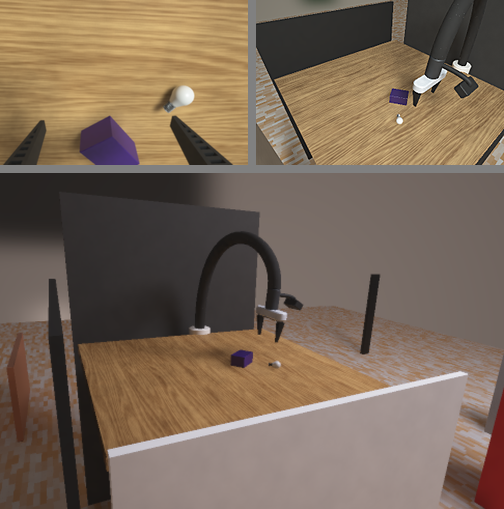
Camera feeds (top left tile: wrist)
What distance along the pointing axis separates the jaws from the bulb? Reply in plain English. Answer: 5.5 centimeters ahead.
Must the jaws be moved left so they line up with the bulb? Answer: no
Would the box remain out ahead of the end effector after it moves 2.7 centimeters forward? Answer: yes
What's the image-vertical offset of the box from the gripper's line in the wrist camera? Reply in plain English. Answer: I'd say 7.1 centimeters down.
